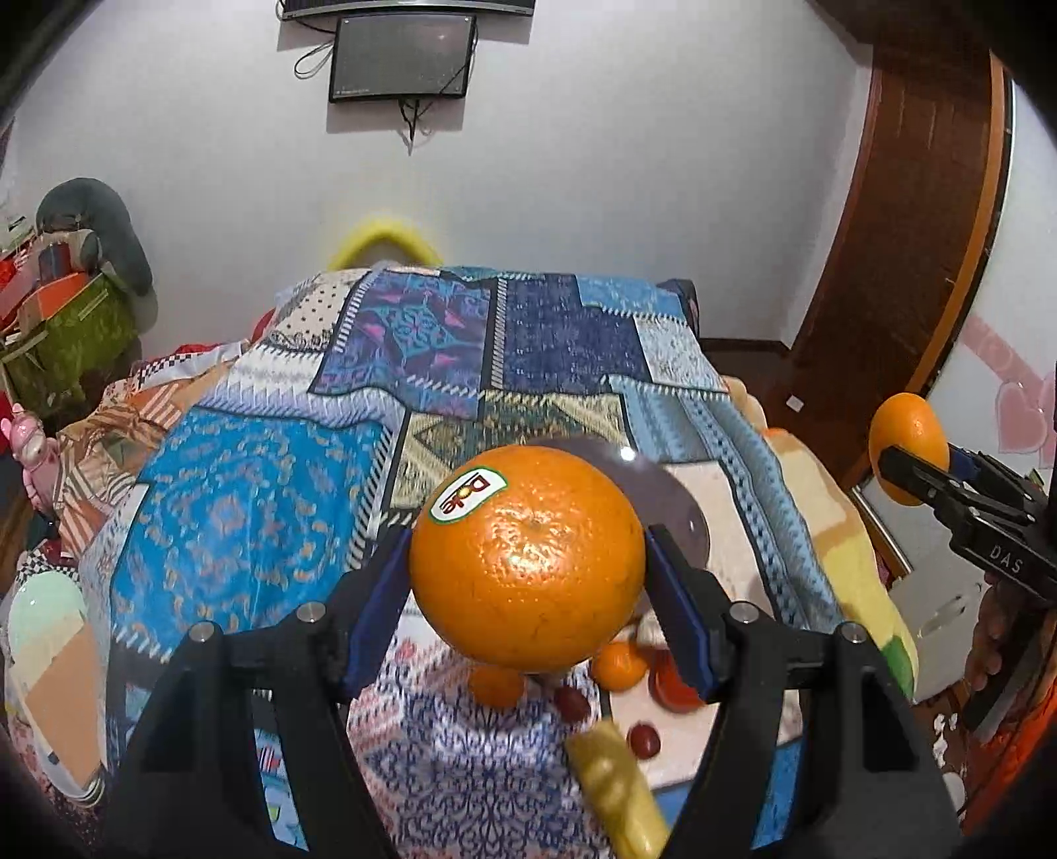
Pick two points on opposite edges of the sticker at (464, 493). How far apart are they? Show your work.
Real span ≈ 2.0 cm
Opposite edges: (432, 517), (496, 471)
Span in pixels = sqrt((496 - 432)^2 + (517 - 471)^2) = 79 px
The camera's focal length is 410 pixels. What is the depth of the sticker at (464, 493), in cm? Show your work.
Depth = focal length * real span / span in pixels = 410 * 2.0 / 79 = 10.4 cm
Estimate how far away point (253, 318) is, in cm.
113.7
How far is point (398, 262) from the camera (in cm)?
119.1
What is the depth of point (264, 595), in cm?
22.0
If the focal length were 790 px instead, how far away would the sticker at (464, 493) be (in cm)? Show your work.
Depth = focal length * real span / span in pixels = 790 * 2.0 / 79 = 20.0 cm
